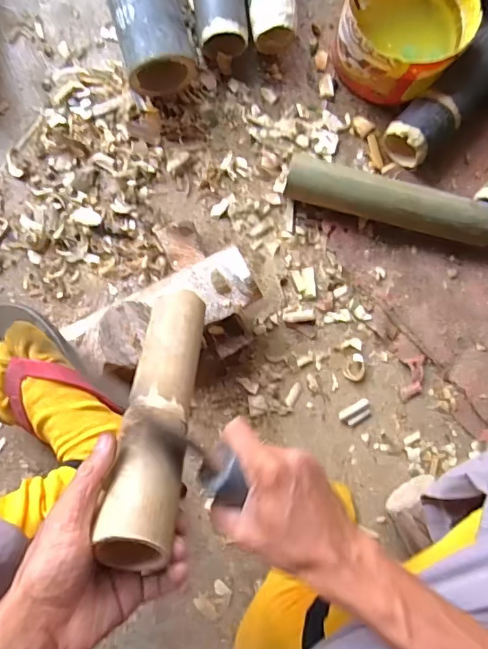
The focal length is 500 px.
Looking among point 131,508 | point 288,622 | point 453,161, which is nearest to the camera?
point 131,508

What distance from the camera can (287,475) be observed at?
0.35 meters

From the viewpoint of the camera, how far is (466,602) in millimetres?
390

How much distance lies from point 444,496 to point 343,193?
0.33 meters

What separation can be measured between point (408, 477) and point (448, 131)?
1.368 ft

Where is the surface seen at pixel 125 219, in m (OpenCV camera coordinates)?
(-0.139, -0.124, 0.582)

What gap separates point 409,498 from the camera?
554 mm

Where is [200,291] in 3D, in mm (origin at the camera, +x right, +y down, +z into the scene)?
(-46, -35, 525)

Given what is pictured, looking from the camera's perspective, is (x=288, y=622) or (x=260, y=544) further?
(x=288, y=622)

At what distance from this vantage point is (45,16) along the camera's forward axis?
58.7cm

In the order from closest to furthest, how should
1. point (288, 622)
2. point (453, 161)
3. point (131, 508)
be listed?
point (131, 508) < point (288, 622) < point (453, 161)

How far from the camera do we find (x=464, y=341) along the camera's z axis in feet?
1.99

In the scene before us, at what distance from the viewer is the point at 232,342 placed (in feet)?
1.84

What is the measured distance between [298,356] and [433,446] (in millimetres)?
196

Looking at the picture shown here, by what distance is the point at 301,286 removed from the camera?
60.6 cm

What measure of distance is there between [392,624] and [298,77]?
587 mm

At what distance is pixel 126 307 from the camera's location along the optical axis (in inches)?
20.87

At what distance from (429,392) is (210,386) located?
26.6cm

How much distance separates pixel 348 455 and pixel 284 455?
26.1 centimetres

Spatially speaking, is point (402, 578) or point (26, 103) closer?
point (402, 578)

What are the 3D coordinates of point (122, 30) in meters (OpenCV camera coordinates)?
(-0.132, -0.319, 0.525)

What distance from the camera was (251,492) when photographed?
358 mm

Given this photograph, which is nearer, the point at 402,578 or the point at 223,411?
the point at 402,578
